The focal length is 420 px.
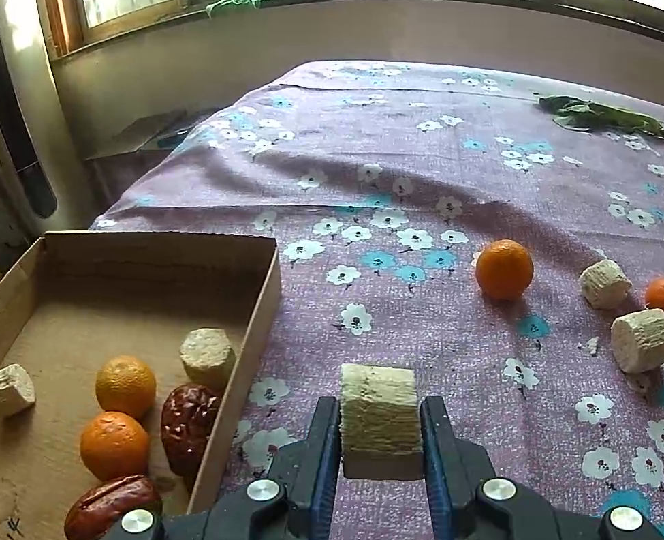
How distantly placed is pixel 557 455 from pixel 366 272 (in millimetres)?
165

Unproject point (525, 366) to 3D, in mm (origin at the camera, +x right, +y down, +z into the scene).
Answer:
(104, 51, 204)

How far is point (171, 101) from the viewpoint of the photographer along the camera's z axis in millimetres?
1524

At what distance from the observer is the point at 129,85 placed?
1508 millimetres

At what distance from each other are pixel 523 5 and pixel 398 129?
0.96m

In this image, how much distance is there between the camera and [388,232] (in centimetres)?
30.6

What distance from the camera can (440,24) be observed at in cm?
109.8

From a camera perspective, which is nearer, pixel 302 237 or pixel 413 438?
pixel 413 438

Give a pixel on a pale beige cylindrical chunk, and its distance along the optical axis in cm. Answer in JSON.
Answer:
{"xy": [378, 418], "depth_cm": 10.2}

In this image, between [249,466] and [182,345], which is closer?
[249,466]

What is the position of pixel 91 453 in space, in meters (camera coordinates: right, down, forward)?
(-0.111, 0.078, 0.152)

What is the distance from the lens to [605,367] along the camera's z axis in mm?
192

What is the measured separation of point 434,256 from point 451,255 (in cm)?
1.3

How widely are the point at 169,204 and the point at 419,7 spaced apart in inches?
44.03

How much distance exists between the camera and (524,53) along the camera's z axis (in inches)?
41.94

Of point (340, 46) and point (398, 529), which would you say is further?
point (340, 46)

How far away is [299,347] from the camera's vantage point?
232 mm

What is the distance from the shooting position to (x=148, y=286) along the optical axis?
10.71 inches

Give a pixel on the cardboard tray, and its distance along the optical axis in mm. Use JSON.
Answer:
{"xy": [246, 344], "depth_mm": 193}
